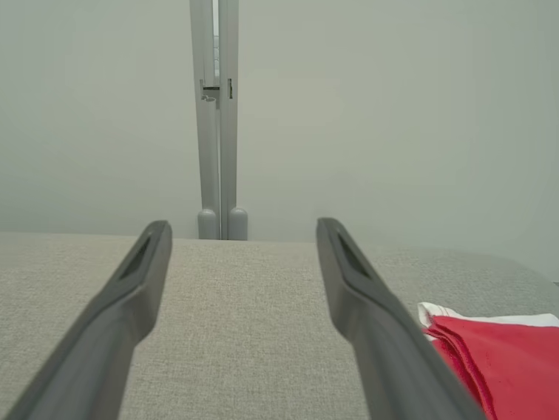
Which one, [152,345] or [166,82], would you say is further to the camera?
[166,82]

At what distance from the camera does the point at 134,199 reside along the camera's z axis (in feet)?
2.259

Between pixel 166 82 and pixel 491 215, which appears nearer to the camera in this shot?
pixel 166 82

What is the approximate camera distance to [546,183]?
707mm

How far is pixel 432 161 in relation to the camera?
68.0 centimetres

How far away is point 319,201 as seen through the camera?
71.5 cm

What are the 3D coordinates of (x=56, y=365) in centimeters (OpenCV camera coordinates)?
(-3.8, 2.7, 5.7)

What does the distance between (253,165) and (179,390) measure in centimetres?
47.4

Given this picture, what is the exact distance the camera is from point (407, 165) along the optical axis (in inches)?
26.87

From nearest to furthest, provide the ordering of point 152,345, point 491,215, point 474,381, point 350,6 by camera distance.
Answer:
point 474,381, point 152,345, point 350,6, point 491,215

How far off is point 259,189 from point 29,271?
42.8cm

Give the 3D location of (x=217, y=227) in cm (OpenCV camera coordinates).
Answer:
(-12.5, 3.4, 72.1)

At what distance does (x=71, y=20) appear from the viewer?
0.523m

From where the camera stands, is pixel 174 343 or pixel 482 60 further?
pixel 482 60

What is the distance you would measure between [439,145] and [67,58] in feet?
2.124

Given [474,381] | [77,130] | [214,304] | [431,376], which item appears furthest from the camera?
[77,130]

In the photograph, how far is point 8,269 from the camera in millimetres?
343

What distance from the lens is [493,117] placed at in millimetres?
644

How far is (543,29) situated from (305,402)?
2.095 ft

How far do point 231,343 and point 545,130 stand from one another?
2.138ft

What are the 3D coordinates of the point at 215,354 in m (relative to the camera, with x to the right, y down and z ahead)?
(-0.049, 0.111, 0.278)

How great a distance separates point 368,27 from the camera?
0.567 meters

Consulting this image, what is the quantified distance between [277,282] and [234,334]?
0.081 metres
